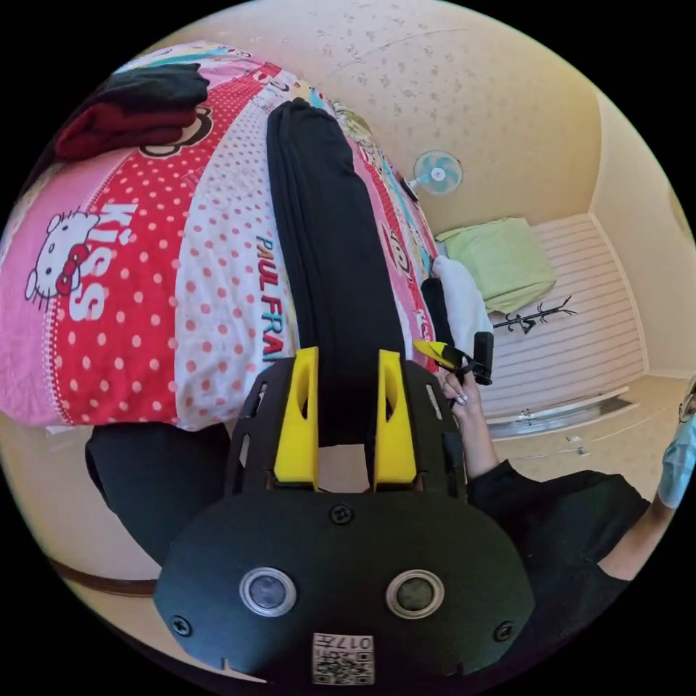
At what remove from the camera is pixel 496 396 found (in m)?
1.79

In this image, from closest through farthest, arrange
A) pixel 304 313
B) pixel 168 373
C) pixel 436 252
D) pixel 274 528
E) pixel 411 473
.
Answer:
pixel 274 528 → pixel 411 473 → pixel 168 373 → pixel 304 313 → pixel 436 252

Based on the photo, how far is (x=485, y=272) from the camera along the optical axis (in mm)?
1615

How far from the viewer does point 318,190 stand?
0.857 feet

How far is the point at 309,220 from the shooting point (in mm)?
234

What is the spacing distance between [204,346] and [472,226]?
2.40 metres

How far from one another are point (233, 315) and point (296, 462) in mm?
135

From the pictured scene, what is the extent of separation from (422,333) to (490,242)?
1904 millimetres

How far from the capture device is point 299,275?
206mm

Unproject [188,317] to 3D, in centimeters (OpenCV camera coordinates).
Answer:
(-12.0, -2.9, 12.1)

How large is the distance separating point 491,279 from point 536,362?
0.94m

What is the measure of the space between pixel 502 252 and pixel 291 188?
7.027 ft

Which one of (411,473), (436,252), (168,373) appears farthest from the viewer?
(436,252)

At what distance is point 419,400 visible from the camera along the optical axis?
8.8 centimetres

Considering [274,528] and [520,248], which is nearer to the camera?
[274,528]

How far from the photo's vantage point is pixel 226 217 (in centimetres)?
15.3

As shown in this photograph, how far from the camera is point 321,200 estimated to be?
10.26 inches

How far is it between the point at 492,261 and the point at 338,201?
1.98 m

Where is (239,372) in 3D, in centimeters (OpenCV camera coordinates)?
(-9.2, 1.3, 15.3)

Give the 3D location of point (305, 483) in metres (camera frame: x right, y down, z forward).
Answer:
(-0.016, 0.042, 0.061)

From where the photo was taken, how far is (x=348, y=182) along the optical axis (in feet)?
1.07

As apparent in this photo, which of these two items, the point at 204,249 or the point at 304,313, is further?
the point at 304,313

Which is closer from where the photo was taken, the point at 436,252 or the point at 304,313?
the point at 304,313
